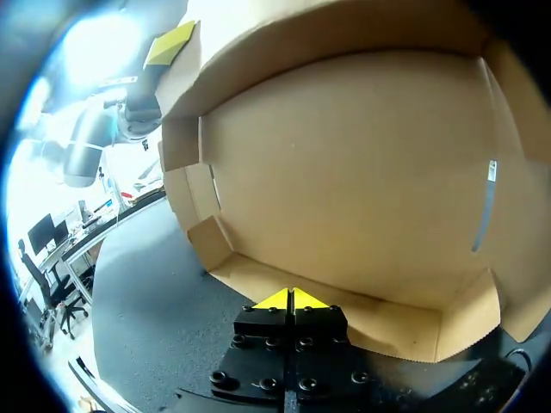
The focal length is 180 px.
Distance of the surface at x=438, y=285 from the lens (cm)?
6.7 centimeters.
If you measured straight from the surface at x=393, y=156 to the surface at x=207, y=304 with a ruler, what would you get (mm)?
154 millimeters
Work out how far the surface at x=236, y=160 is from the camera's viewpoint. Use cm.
Roughly 12.1 centimeters.
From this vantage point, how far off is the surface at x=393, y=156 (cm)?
The surface at x=393, y=156 sits about 6.5 centimeters away.
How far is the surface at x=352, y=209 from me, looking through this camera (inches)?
Close to 3.4 inches.
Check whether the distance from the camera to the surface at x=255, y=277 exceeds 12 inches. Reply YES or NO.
NO.
